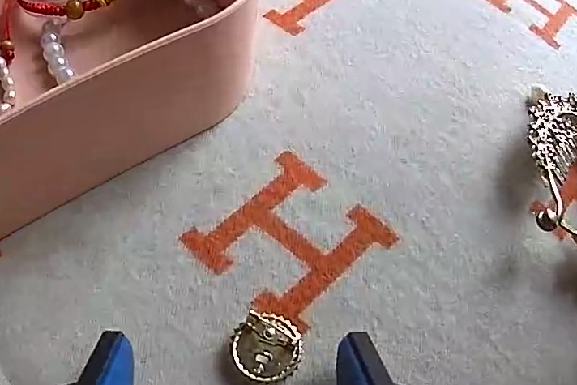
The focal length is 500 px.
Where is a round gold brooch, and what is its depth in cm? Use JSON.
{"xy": [265, 358], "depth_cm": 12.7}
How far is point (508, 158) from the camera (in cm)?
15.3
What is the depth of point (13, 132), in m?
0.111
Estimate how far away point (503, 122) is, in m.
0.159
